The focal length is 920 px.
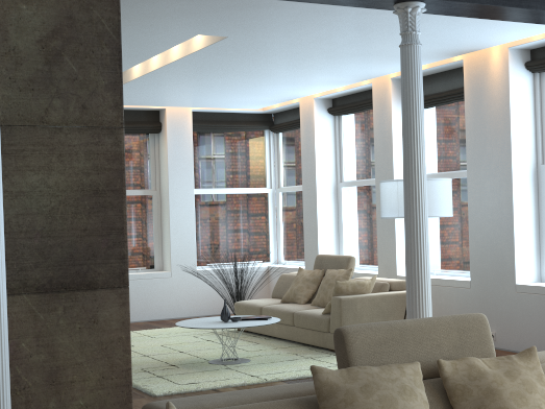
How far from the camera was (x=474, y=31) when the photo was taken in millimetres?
8189

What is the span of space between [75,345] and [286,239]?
8.51m

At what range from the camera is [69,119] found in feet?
18.7

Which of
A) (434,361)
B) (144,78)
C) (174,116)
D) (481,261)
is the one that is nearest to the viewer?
(434,361)

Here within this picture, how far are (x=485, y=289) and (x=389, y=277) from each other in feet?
5.71

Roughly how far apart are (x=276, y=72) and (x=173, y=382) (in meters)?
3.83

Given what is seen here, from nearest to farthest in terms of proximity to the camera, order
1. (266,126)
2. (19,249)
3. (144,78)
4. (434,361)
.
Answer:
(434,361), (19,249), (144,78), (266,126)

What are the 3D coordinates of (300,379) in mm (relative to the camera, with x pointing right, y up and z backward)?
(245, -1512, -7987)

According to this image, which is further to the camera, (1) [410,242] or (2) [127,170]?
(2) [127,170]

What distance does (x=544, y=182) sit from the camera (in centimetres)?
911

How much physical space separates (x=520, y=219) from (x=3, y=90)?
5.46 meters

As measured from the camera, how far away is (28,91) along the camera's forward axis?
5.59 meters

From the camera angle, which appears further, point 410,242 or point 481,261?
point 481,261

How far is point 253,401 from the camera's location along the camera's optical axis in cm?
367

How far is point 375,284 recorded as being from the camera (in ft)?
32.1

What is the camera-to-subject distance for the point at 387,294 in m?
9.44

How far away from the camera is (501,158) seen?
918 centimetres

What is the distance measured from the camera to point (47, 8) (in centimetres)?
566

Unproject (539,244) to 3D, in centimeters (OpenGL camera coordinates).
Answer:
(267, -40, -919)

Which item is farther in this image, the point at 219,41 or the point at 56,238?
the point at 219,41

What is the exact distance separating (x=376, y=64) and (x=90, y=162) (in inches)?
189

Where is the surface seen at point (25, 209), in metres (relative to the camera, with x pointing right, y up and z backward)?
(-1.48, -0.03, -5.56)

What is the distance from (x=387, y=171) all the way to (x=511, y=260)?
2347 millimetres
